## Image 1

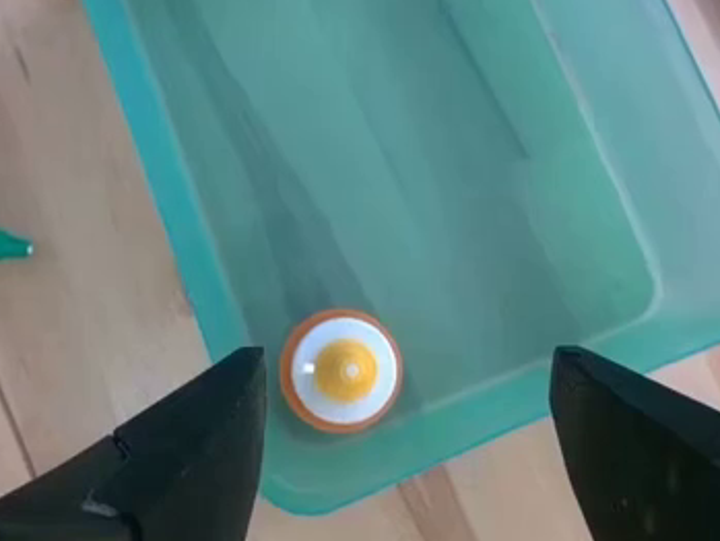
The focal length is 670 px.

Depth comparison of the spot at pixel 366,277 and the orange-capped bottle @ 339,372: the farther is the spot at pixel 366,277.
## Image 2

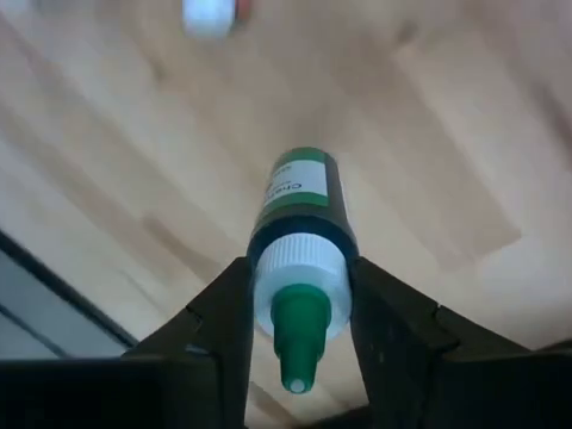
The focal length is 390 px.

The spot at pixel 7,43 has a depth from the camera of 0.199 meters.
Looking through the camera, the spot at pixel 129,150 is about 0.220 meters away.
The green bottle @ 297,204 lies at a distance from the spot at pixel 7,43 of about 0.194 meters.
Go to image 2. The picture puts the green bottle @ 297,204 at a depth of 0.116 meters.
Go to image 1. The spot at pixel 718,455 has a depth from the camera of 0.070 meters.
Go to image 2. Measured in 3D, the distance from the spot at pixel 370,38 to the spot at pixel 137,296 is 0.232 meters.
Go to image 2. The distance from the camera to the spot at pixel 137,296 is 0.284 meters.
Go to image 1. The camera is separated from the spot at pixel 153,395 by 0.258 meters.
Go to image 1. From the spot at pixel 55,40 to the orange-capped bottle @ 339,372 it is 0.203 meters.
